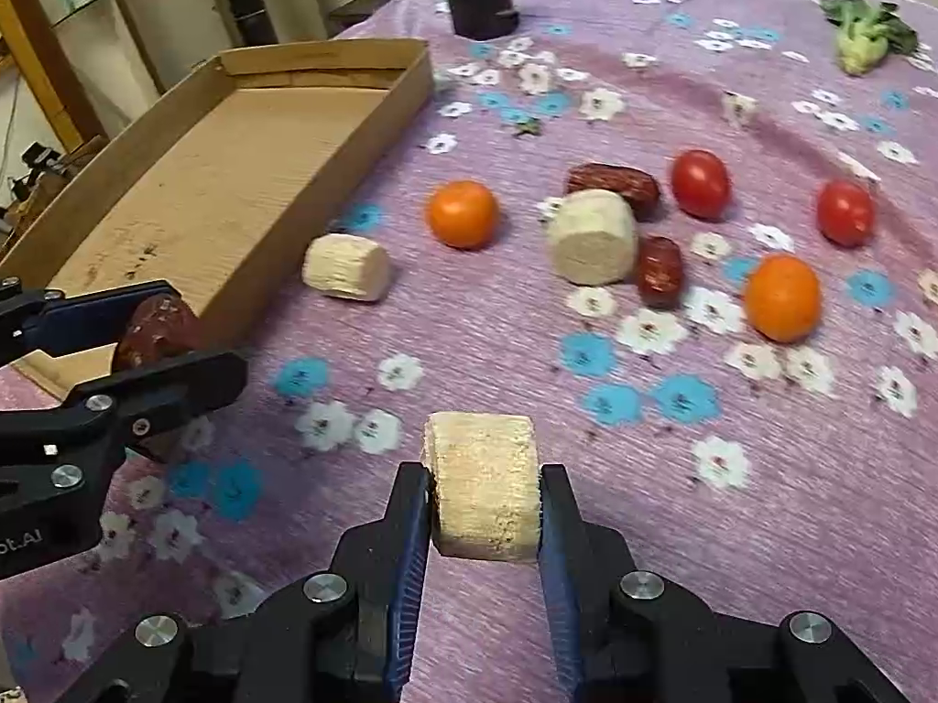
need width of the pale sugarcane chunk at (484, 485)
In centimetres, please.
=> 2.0 cm
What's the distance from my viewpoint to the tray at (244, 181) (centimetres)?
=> 32.5 cm
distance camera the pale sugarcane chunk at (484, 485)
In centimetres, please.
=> 10.5 cm
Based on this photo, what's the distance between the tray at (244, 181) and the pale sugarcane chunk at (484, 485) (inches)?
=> 11.5 in
